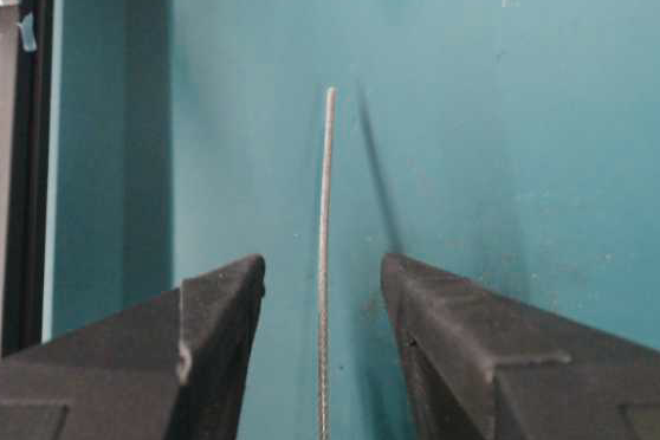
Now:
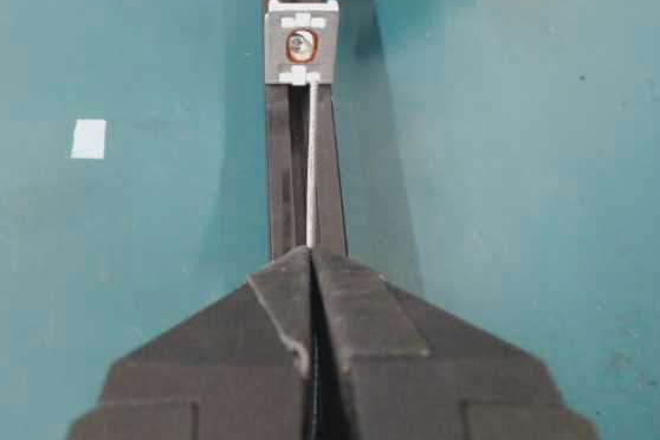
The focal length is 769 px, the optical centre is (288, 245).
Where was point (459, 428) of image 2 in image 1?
on the gripper
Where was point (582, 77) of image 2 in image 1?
out of view
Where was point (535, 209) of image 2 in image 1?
[318, 109]
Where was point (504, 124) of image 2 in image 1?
out of view
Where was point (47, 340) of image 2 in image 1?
out of view
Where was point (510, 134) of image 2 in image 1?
[306, 1]
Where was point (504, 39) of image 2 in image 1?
out of view
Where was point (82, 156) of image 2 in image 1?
out of view
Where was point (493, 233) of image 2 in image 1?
[264, 146]
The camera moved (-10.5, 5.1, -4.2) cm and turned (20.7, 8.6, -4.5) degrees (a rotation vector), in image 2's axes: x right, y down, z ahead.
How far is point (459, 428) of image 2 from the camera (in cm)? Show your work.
Same point in image 1: it moves with the camera, so can't triangulate
Depth by eye ≈ 7.8 cm
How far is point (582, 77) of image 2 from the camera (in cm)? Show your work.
Same point in image 1: out of view, so can't triangulate
Depth by eye ≈ 29.0 cm
